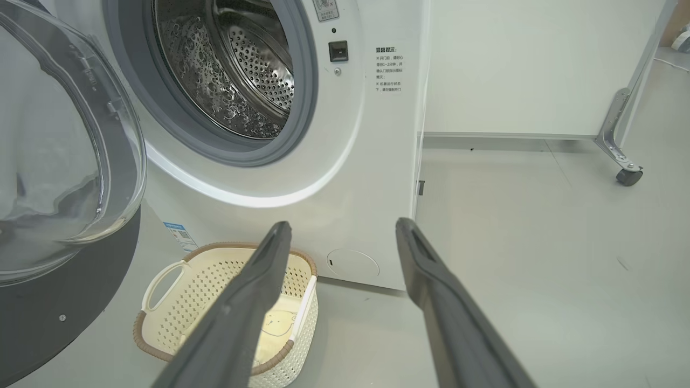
Say the depth of point (584, 232).
(A) 641 millimeters (B) 1388 millimeters (C) 2043 millimeters (D) 944 millimeters

(A)

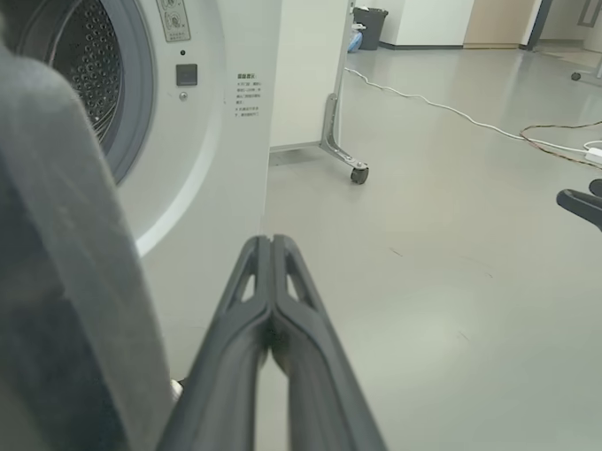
Say the depth of point (123, 64).
(A) 778 millimeters (B) 368 millimeters

(B)

